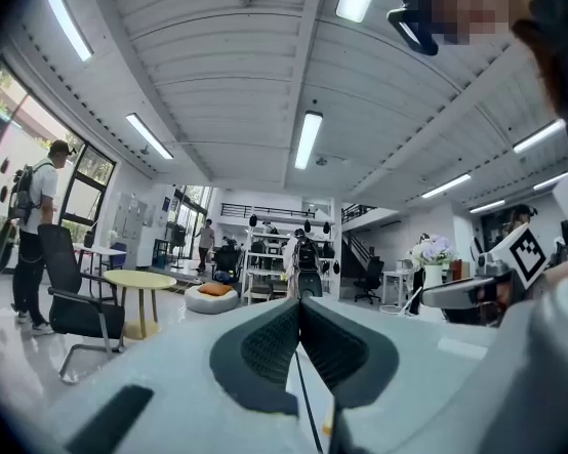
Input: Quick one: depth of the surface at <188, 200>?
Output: From the lens, the surface at <188, 200> is about 4.63 meters away.
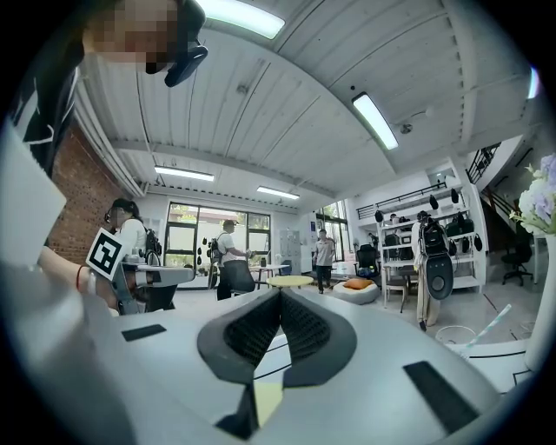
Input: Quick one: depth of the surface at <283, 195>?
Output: From the lens, the surface at <283, 195> is about 3.30 meters away.
